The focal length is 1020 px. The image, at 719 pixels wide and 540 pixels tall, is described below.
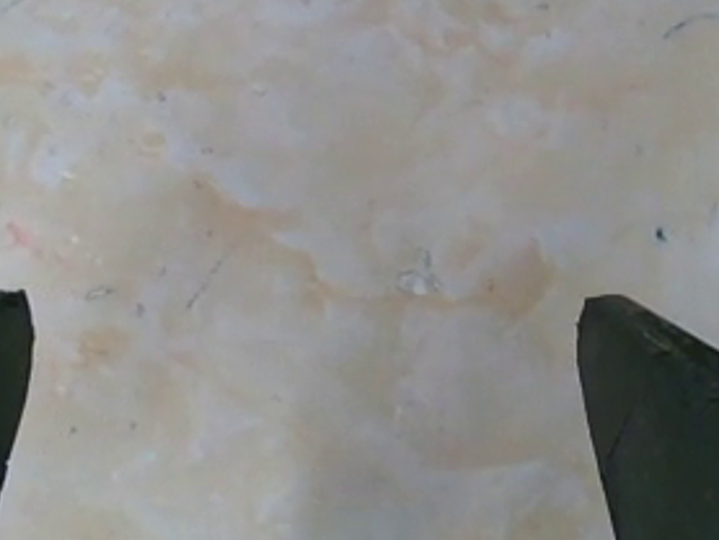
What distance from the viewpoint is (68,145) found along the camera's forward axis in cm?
28.5

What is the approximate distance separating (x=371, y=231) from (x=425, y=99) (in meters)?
0.039

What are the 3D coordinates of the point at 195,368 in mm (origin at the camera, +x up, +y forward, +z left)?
(-25, 269, 43)

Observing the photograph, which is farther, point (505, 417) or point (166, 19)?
point (166, 19)

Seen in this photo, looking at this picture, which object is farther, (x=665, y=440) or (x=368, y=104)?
(x=368, y=104)

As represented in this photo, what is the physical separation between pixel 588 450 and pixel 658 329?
0.129m

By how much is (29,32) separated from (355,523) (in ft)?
0.553

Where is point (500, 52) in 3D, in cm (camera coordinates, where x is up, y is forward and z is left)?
(5.9, 27.2, -3.8)

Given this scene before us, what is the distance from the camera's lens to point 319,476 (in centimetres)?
25.9

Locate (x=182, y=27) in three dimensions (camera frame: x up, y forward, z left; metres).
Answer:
(0.070, 0.286, 0.051)

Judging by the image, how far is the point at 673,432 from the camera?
11.4 centimetres

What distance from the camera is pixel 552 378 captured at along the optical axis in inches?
10.04

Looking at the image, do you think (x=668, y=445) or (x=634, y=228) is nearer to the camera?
(x=668, y=445)

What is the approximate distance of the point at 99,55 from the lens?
289 millimetres

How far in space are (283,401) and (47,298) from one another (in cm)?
7.2

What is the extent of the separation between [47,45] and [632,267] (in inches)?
6.95

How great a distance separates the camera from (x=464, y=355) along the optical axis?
259mm

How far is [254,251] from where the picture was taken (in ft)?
0.891

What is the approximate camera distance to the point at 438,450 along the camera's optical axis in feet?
0.840

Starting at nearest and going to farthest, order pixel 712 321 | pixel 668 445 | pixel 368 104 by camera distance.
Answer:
pixel 668 445 → pixel 712 321 → pixel 368 104

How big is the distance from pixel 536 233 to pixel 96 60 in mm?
135

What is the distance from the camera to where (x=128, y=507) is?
26.5 centimetres

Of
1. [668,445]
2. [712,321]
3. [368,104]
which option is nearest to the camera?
[668,445]
